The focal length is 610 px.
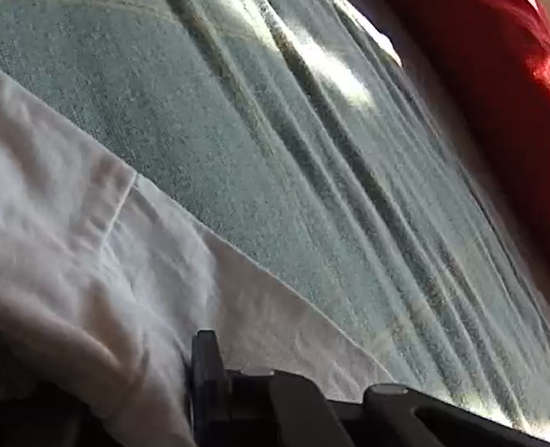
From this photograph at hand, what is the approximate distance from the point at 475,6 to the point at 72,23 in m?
0.49

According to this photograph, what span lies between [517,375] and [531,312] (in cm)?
10.8

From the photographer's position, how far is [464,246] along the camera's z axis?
375 millimetres

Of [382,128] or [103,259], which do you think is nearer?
[103,259]

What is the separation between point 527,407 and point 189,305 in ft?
0.90

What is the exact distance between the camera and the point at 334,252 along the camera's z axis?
0.24 meters

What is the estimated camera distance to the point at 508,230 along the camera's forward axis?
500mm

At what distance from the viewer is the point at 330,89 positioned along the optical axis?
0.33m

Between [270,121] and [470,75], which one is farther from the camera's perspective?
[470,75]

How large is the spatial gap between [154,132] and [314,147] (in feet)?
0.35

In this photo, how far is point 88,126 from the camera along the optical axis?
16.4cm

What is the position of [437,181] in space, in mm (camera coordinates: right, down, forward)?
(110, -28, 399)

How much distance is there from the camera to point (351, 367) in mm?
183

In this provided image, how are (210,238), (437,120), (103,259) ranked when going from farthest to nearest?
1. (437,120)
2. (210,238)
3. (103,259)

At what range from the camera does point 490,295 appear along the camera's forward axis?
1.224 ft

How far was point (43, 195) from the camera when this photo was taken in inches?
4.87

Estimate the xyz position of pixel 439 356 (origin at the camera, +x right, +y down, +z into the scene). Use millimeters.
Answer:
(77, 61, 270)

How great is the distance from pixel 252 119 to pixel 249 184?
0.118ft

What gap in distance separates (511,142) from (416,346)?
36.7 cm

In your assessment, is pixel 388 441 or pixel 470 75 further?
pixel 470 75

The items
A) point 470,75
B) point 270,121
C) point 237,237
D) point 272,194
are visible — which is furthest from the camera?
point 470,75

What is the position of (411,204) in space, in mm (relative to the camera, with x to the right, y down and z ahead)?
(78, -10, 340)

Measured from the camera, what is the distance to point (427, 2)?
0.57 metres
